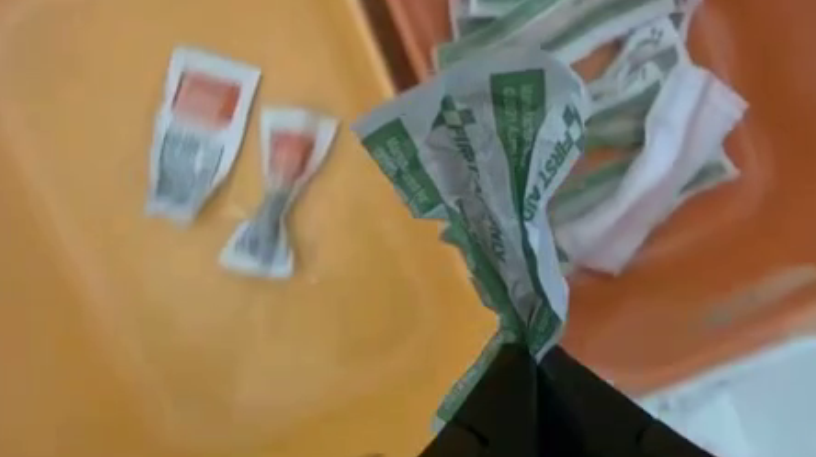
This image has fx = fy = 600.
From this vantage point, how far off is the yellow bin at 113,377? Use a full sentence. The yellow bin at 113,377 has a depth from the camera of 8.3 inches.
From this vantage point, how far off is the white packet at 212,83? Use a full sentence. The white packet at 212,83 has a depth from the camera of 8.3 inches.
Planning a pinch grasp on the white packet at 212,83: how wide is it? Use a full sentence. The breadth of the white packet at 212,83 is about 1.2 inches.
